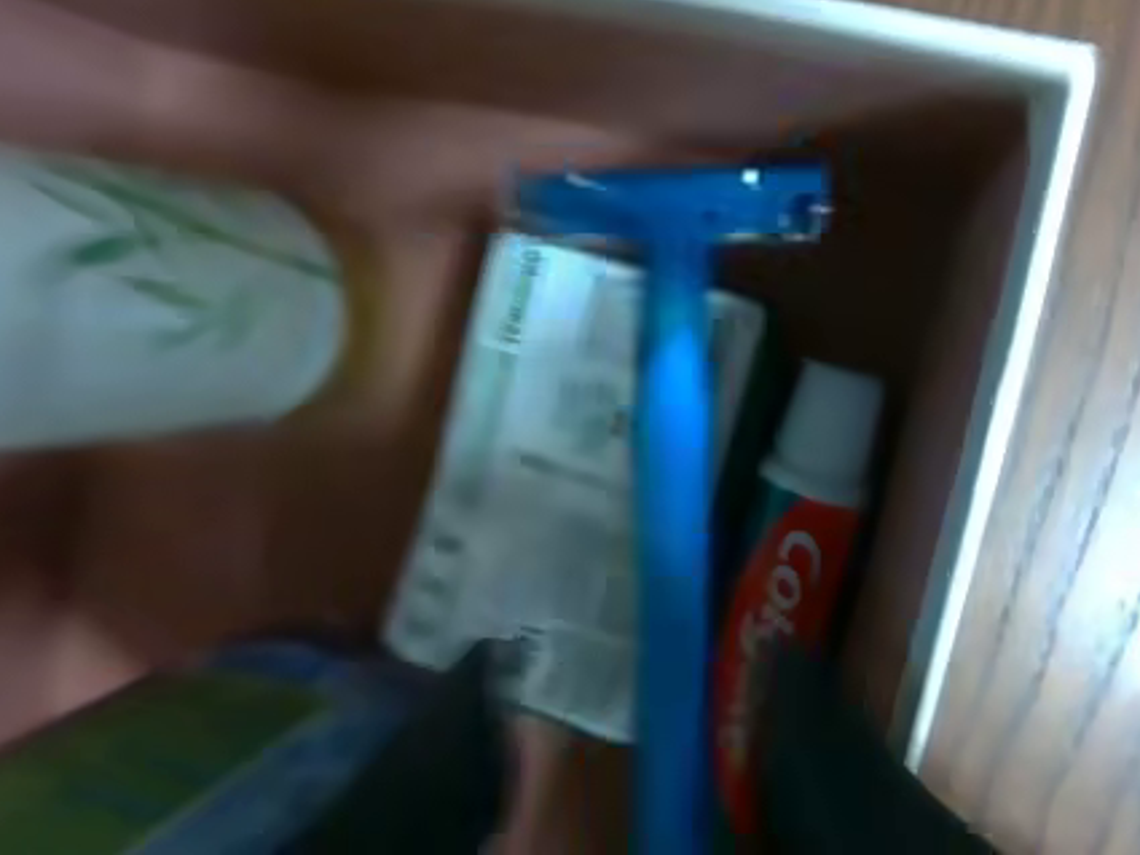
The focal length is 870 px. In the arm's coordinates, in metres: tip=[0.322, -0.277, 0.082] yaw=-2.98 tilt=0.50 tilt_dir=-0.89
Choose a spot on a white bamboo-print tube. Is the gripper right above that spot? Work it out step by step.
White bamboo-print tube: at (20, 293)
Where the gripper would land: (720, 528)
Error right in the image ≈ -0.082 m
Error up in the image ≈ 0.043 m
Image right, in the arm's axes = (cos(yaw), sin(yaw)) = (cos(-2.98), sin(-2.98)) = (-0.987, -0.161)
Image up, in the arm's axes = (-sin(yaw), cos(yaw)) = (0.161, -0.987)
Move = error right * image right + error up * image up = -0.082 * (-0.987, -0.161) + 0.043 * (0.161, -0.987) = (0.088, -0.029) m
Target = tip + move = (0.322, -0.277) + (0.088, -0.029) = (0.410, -0.306) m
Length of the move = sqrt(0.088^2 + (-0.029)^2) = 0.093 m
Lined up (within 0.02 m)? 0.093 >= 0.02, so no
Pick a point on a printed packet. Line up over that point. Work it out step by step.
Printed packet: at (540, 494)
Where the gripper would land: (720, 528)
Error right in the image ≈ -0.029 m
Error up in the image ≈ 0.010 m
Image right, in the arm's axes = (cos(yaw), sin(yaw)) = (cos(-2.98), sin(-2.98)) = (-0.987, -0.161)
Image up, in the arm's axes = (-sin(yaw), cos(yaw)) = (0.161, -0.987)
Move = error right * image right + error up * image up = -0.029 * (-0.987, -0.161) + 0.010 * (0.161, -0.987) = (0.030, -0.005) m
Target = tip + move = (0.322, -0.277) + (0.030, -0.005) = (0.352, -0.282) m
Length of the move = sqrt(0.030^2 + (-0.005)^2) = 0.030 m
Lined up before the move (within 0.02 m)? 0.030 >= 0.02, so no
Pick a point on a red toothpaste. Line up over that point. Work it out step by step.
Red toothpaste: at (795, 599)
Where the gripper would land: (720, 528)
Error right in the image ≈ 0.018 m
Error up in the image ≈ -0.004 m
Image right, in the arm's axes = (cos(yaw), sin(yaw)) = (cos(-2.98), sin(-2.98)) = (-0.987, -0.161)
Image up, in the arm's axes = (-sin(yaw), cos(yaw)) = (0.161, -0.987)
Move = error right * image right + error up * image up = 0.018 * (-0.987, -0.161) + (-0.004) * (0.161, -0.987) = (-0.018, 0.001) m
Target = tip + move = (0.322, -0.277) + (-0.018, 0.001) = (0.304, -0.276) m
Length of the move = sqrt((-0.018)^2 + 0.001^2) = 0.018 m
Lined up before the move (within 0.02 m)? 0.018 < 0.02, so yes
